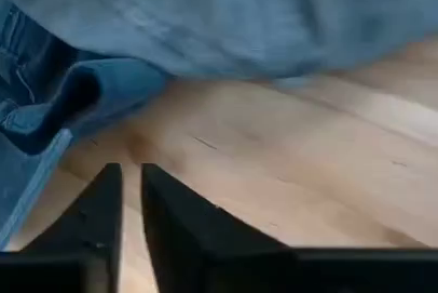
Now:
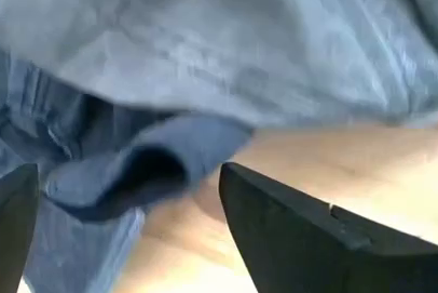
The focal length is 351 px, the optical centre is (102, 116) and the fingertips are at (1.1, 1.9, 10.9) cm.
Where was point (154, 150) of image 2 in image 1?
[87, 75]
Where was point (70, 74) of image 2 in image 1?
[38, 13]
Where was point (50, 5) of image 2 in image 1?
out of view
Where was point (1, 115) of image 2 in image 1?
out of view
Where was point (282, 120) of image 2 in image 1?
[194, 66]
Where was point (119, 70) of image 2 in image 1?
[79, 18]
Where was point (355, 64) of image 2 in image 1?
[251, 30]
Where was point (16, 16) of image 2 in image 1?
out of view
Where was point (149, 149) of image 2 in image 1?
[83, 73]
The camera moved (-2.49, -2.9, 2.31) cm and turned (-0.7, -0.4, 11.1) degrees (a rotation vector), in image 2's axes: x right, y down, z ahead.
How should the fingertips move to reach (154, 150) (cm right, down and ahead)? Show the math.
In image 1: (87, 75)
Lens distortion: small
Without the rotation = (87, 75) rotated by (0.7, 0.4, -11.1) degrees = (81, 74)
Disparity in y = 74 - 150 = -76 px
Pixels from centre = 74 - 116 = -42 px
Depth = (focal length * move down - pixels from centre * move ahead) / disparity = (351 * (-2.9) - (-42) * 2.31) / (-76) = (-1017.9 - (-97.02)) / (-76) = -920.88 / (-76) = 12.1 cm
Right of the camera = (x - centre x) * depth / focal length = (154 - 102) * 12.1 / 351 = 1.8 cm
Down from the camera = (y - centre y) * depth / focal length = (150 - 116) * 12.1 / 351 = 1.2 cm
From the fingertips = (right, down, depth) - fingertips = (1.8, 1.2, 12.1) - (1.1, 1.9, 10.9) = (0.7, -0.7, 1.2) cm
Between the fingers? maybe
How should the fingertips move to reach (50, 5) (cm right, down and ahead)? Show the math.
In image 1: out of view, so can't triangulate
Estimated depth ≈ 11.7 cm
Right of the camera = (x - centre x) * depth / focal length = (50 - 102) * 11.7 / 351 = -1.7 cm
Down from the camera = (y - centre y) * depth / focal length = (5 - 116) * 11.7 / 351 = -3.7 cm
From the fingertips = (right, down, depth) - fingertips = (-1.7, -3.7, 11.7) - (1.1, 1.9, 10.9) = (-2.8, -5.6, 0.8) cm
Between the fingers? no
